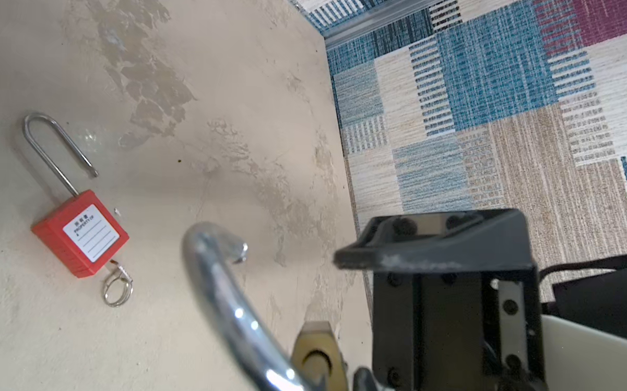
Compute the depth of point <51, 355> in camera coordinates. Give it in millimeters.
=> 240 millimeters
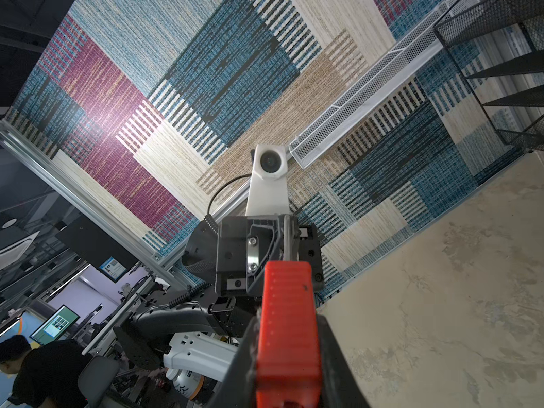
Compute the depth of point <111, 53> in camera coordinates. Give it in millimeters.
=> 563 millimeters
